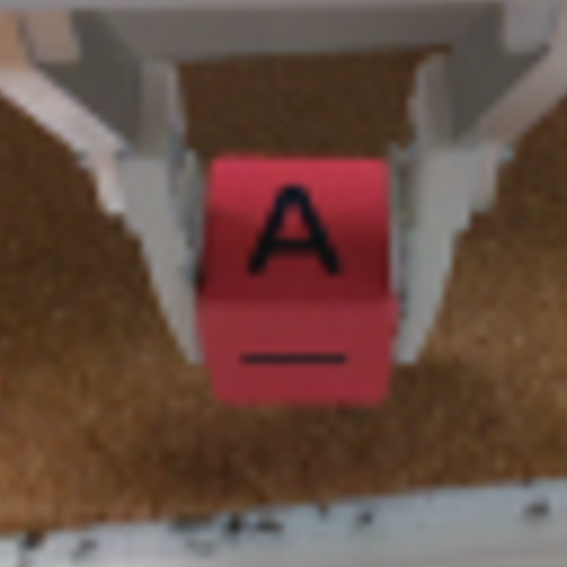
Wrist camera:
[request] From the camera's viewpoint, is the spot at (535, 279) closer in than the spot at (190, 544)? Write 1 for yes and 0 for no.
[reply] 0
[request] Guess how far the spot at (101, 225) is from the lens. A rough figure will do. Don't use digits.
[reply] twenty-eight centimetres
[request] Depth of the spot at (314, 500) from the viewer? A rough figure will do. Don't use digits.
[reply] nineteen centimetres
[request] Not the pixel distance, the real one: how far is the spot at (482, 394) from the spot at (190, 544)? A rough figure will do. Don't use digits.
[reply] seven centimetres
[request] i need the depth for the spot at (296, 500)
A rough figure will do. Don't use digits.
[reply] nineteen centimetres
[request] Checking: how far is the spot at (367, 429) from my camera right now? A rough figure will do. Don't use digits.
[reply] twenty centimetres
